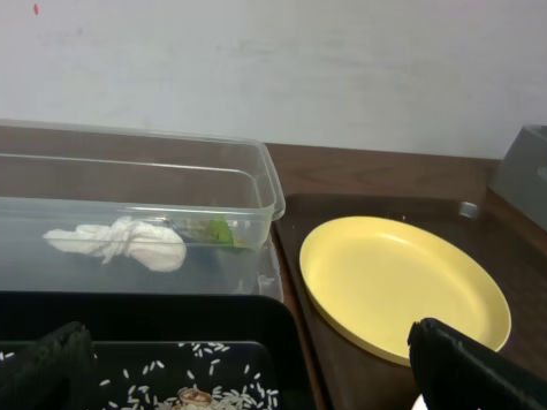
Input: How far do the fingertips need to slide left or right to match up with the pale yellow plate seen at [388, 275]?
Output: 0.137 meters to the right
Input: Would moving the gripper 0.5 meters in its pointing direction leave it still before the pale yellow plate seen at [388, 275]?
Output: No
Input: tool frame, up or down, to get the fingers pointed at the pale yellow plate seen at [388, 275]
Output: Down
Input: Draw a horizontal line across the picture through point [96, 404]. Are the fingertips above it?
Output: Yes
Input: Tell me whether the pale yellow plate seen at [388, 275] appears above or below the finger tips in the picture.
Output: Above
